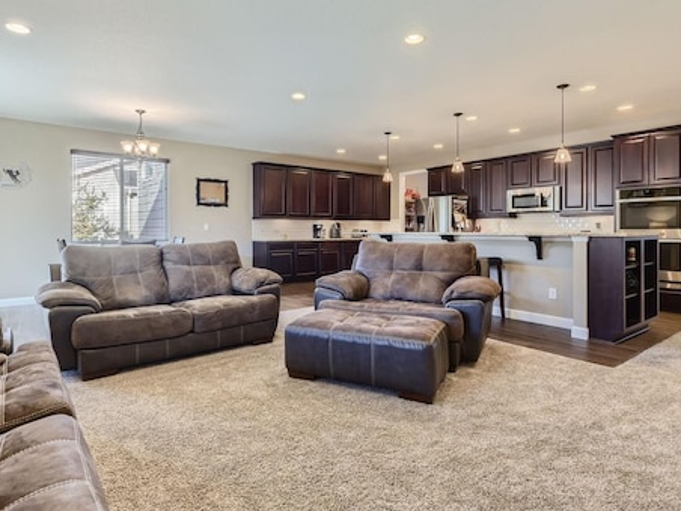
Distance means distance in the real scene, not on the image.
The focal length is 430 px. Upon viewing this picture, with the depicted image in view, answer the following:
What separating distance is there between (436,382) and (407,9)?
2503mm

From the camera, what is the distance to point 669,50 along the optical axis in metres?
3.71

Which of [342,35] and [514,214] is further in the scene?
[514,214]

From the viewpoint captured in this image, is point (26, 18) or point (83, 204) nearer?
point (26, 18)

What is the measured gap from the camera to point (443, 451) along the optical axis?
2.11m

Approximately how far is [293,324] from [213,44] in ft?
7.89

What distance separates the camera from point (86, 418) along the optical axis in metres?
2.43

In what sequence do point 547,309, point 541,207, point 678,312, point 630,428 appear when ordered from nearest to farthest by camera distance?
point 630,428 < point 547,309 < point 678,312 < point 541,207

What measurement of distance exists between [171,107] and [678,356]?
5.86 m

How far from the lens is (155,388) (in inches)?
114

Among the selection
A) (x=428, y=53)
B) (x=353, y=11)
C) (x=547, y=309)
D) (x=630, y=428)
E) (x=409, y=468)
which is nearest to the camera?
(x=409, y=468)

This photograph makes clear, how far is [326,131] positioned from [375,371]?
4880 mm

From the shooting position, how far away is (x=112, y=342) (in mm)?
3104

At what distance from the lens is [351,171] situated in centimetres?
992

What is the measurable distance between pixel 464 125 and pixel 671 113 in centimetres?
258

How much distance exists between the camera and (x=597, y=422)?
8.01 feet

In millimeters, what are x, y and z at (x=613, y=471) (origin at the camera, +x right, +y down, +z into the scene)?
(1191, 938, 1975)

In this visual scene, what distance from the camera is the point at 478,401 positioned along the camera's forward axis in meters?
2.69

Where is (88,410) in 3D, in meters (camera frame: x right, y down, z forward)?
(-1.49, 0.91, 2.53)

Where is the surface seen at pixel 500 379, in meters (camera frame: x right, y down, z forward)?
(1.11, 0.85, 3.09)

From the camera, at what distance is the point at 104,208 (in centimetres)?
670

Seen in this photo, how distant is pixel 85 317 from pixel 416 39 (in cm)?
332

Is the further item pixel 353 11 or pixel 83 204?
pixel 83 204
